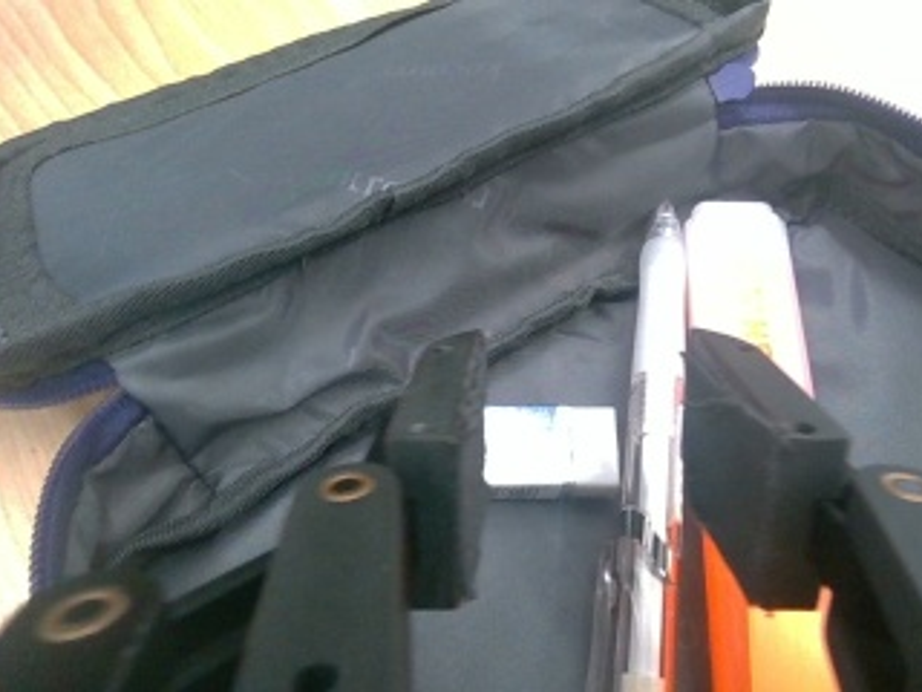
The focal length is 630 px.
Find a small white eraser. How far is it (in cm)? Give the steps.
Pixel: (548, 445)
Opposite edges: (551, 407), (551, 488)
Apparent size = 488 - 407 = 81 px
Physical size ≈ 1.7 cm
Depth = focal length * physical size / apparent size = 630 * 1.7 / 81 = 13.2 cm
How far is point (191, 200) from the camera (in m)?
0.145
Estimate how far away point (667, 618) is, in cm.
11.3
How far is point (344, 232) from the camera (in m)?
0.131
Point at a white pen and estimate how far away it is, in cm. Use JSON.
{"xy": [661, 358], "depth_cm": 13.6}
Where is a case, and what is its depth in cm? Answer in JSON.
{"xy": [355, 160], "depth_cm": 14.8}
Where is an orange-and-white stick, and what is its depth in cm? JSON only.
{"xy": [744, 272], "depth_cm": 14.6}
